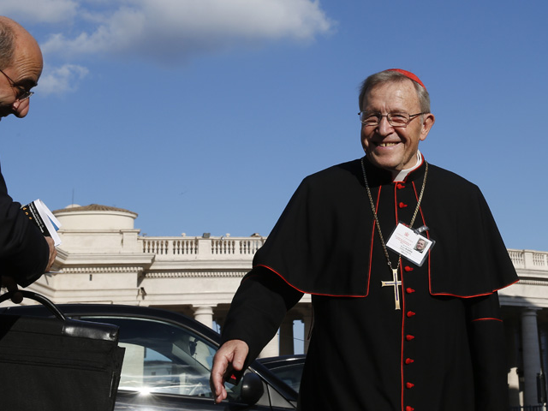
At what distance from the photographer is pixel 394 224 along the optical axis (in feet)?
11.8

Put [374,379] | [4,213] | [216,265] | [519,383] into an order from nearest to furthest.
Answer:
1. [4,213]
2. [374,379]
3. [216,265]
4. [519,383]

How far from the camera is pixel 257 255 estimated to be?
360cm

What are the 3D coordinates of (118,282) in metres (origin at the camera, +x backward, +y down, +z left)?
(-39.36, 3.41, 6.92)

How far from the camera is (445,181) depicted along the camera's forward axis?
3786 mm

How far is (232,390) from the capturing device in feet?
18.1

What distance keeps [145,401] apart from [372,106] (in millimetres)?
2644

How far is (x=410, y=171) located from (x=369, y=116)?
0.31 m

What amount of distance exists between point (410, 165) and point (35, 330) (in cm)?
170

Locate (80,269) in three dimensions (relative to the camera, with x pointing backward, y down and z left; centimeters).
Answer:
(-3863, 279, 843)

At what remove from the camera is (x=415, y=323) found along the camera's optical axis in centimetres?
335

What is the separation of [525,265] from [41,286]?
25.5 m

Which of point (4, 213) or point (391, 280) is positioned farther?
point (391, 280)

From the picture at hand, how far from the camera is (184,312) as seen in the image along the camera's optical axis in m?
44.2

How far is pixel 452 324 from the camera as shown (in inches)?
134

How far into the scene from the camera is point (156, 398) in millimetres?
5402

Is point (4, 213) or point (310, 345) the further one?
point (310, 345)

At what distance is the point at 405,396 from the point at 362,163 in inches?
42.3

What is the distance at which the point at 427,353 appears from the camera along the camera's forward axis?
10.9 ft

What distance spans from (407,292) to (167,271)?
38.2m

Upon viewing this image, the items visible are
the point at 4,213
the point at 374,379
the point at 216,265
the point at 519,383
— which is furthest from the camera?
the point at 519,383

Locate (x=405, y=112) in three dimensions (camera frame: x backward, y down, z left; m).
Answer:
(-3.63, -0.38, -0.54)

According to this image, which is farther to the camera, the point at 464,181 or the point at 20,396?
the point at 464,181
